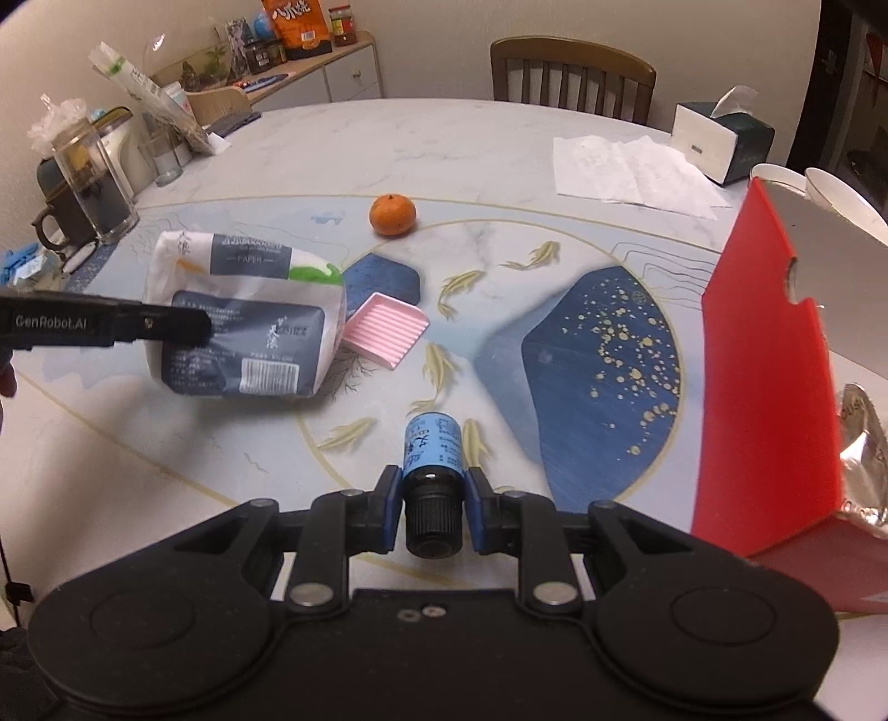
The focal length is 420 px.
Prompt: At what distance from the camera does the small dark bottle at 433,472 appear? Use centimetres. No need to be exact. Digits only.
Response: 13

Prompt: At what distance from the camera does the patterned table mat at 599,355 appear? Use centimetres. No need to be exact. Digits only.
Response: 24

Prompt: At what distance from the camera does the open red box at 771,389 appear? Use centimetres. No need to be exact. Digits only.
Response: 13

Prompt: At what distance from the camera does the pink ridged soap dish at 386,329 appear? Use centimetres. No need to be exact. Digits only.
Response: 26

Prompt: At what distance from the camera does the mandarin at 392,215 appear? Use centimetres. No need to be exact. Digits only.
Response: 30

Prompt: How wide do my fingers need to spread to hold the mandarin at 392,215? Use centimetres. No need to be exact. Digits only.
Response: 4

